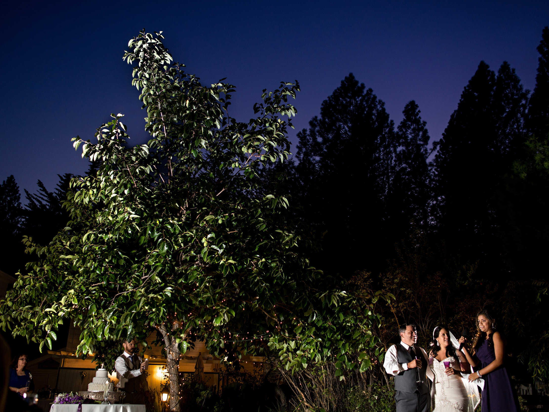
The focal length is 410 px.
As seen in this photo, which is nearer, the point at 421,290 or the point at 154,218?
the point at 154,218

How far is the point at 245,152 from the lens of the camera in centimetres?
538

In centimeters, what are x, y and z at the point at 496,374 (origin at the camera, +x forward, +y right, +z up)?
(429, 226, -171)

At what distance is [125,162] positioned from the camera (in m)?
5.08

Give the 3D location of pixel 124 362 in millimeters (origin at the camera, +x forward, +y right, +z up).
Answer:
(5088, -1860, -1949)

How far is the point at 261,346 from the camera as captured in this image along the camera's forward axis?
17.6 ft

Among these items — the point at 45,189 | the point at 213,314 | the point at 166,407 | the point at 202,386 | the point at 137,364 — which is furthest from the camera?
the point at 45,189

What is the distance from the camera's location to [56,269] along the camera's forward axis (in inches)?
219

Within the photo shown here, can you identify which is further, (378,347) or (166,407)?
(166,407)

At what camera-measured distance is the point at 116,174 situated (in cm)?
506

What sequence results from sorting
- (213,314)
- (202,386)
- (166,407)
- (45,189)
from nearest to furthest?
1. (213,314)
2. (166,407)
3. (202,386)
4. (45,189)

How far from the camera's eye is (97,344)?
634cm

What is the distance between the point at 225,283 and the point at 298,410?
4566 mm

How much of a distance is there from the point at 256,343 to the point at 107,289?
2.03m

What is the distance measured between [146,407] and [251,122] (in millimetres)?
5089

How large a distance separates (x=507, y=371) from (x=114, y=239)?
4.53 metres

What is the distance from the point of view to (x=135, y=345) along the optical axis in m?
5.93

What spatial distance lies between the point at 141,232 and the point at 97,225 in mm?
1529

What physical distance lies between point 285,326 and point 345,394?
397 centimetres

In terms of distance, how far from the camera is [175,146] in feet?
19.4

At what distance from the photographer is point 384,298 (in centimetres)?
499

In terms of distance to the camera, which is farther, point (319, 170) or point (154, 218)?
point (319, 170)

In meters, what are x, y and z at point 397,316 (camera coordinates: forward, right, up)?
(10.65, 3.14, -2.82)
